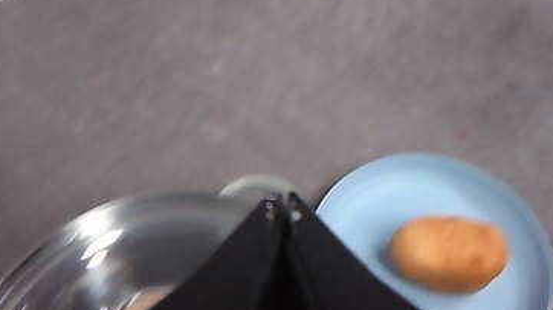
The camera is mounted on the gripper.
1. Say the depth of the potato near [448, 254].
around 53.9 centimetres
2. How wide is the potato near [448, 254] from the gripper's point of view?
around 5.9 centimetres
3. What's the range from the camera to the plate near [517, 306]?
around 55.3 centimetres
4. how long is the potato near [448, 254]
around 9.5 centimetres
